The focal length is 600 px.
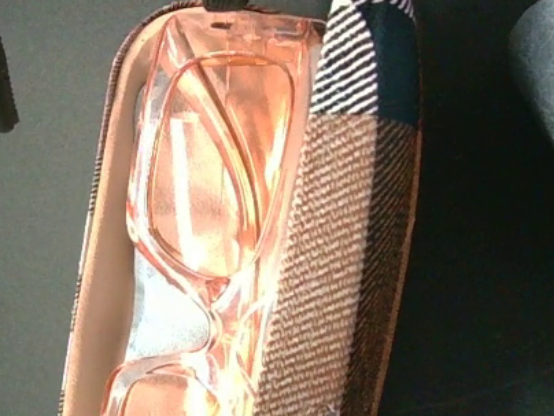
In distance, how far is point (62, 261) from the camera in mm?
196

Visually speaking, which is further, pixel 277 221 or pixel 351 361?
pixel 277 221

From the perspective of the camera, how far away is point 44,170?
0.20m

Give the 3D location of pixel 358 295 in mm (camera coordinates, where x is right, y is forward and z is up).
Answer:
(11, 82, -12)

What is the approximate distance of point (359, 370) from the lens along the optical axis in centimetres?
8.7

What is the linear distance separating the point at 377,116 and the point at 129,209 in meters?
0.08

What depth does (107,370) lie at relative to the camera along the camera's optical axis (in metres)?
0.15

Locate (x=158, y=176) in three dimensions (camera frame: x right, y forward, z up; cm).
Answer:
(-2.9, 14.4, 0.8)

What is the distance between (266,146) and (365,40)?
0.06 m

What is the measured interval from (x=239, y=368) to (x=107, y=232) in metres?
0.05

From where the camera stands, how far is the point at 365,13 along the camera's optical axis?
8.3cm

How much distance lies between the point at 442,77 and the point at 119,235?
3.47 inches

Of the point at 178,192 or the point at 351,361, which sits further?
the point at 178,192

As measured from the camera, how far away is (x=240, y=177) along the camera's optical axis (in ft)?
0.46

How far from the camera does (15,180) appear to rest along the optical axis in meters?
0.21

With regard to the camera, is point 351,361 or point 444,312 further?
point 444,312

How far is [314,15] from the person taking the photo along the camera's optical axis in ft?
0.52

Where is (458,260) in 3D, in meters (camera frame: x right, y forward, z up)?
(0.042, 0.144, -0.012)

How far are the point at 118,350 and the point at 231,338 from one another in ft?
0.11

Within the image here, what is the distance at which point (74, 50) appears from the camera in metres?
0.20

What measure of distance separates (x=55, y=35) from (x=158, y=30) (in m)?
0.07
